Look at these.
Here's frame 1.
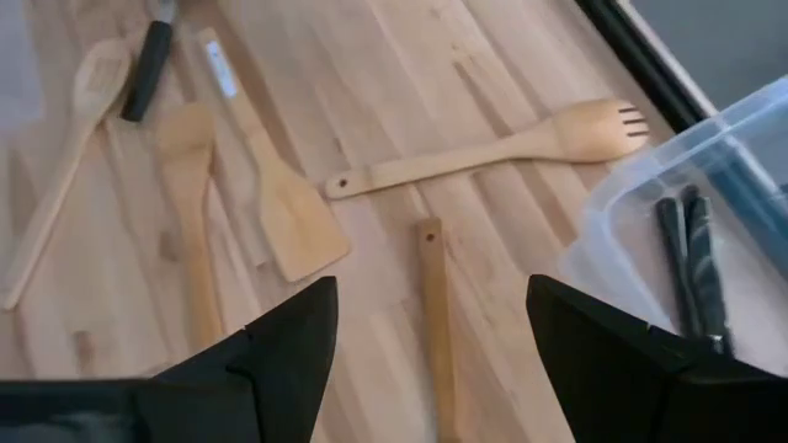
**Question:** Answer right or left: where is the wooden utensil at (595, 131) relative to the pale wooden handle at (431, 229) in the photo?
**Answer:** right

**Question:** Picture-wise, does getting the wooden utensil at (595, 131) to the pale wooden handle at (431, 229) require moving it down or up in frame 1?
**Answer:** down

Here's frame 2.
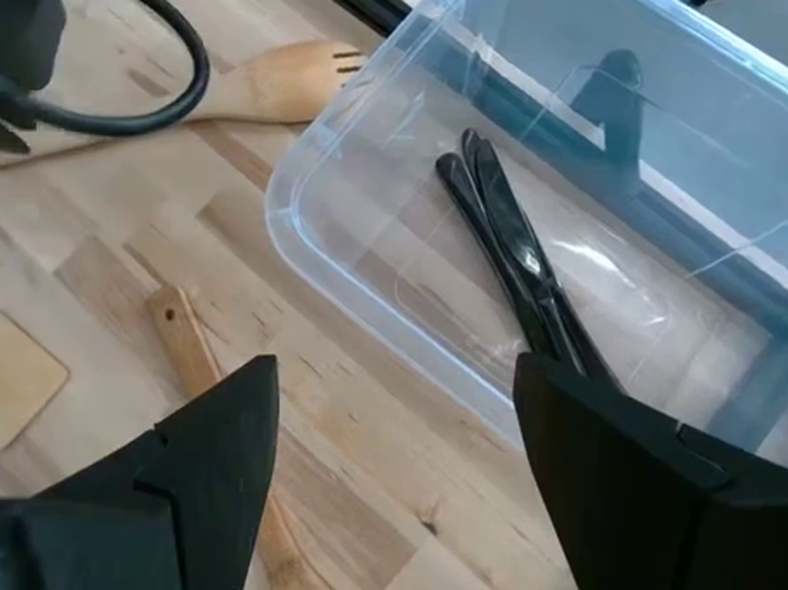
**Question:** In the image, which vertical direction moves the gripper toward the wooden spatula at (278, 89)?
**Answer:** up

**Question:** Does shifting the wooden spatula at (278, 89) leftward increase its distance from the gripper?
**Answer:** yes

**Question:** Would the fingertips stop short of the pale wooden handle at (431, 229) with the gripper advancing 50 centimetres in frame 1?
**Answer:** no

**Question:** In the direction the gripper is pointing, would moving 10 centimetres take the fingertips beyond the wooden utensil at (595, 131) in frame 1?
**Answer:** no

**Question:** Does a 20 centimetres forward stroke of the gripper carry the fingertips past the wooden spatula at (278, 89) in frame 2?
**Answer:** no

